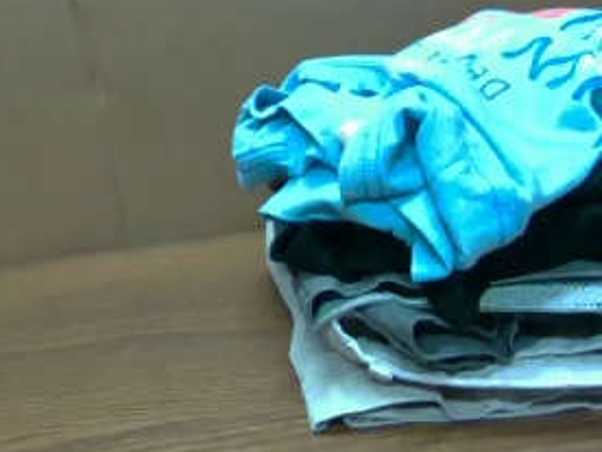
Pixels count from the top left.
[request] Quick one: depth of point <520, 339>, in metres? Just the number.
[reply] 0.38
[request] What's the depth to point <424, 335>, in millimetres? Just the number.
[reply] 369
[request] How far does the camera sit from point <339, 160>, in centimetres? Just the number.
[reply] 38
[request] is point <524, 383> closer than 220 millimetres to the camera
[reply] no
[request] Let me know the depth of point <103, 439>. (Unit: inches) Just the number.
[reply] 15
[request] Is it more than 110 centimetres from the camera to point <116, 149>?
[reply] no
